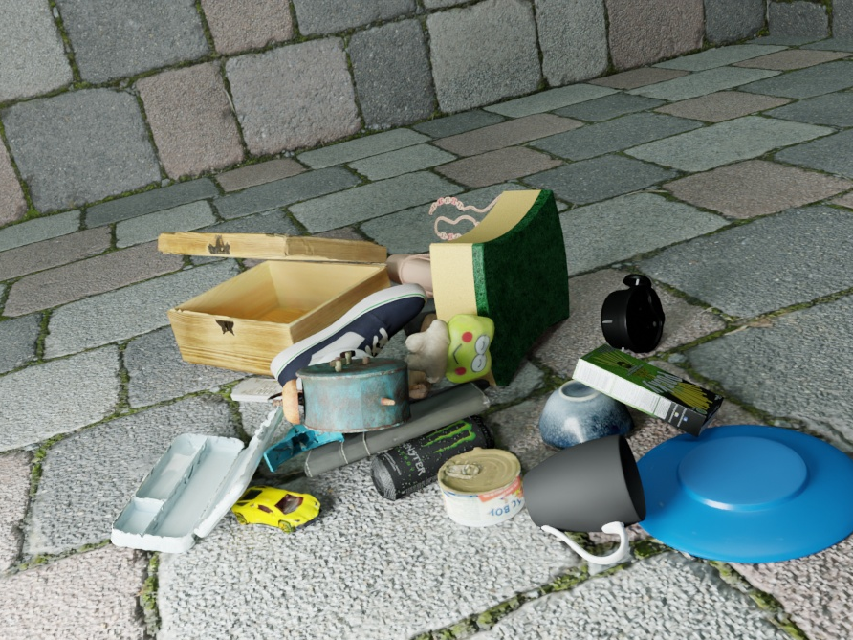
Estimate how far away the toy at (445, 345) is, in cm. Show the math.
Edge pixels: (406, 340), (493, 340)
Real span across the view ~ 10.5 cm
Span in the image = 493 - 406 = 87 px
Focal length ~ 880 px
Depth = focal length * real span / span in the image = 880 * 10.5 / 87 = 106.2 cm
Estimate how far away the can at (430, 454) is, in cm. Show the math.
Edge pixels: (373, 484), (489, 429)
Real span across the view ~ 14.0 cm
Span in the image = sqrt((489 - 373)**2 + (484 - 429)**2) = 128 px
Depth = focal length * real span / span in the image = 880 * 14.0 / 128 = 96.2 cm
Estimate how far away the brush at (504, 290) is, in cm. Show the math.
Edge pixels: (505, 191), (505, 385)
Real span across the view ~ 26.2 cm
Span in the image = 385 - 191 = 194 px
Depth = focal length * real span / span in the image = 880 * 26.2 / 194 = 118.8 cm
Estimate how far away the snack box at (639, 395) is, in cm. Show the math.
Edge pixels: (581, 357), (712, 418)
Real span across the view ~ 15.9 cm
Span in the image = sqrt((712 - 581)**2 + (418 - 357)**2) = 145 px
Depth = focal length * real span / span in the image = 880 * 15.9 / 145 = 96.5 cm
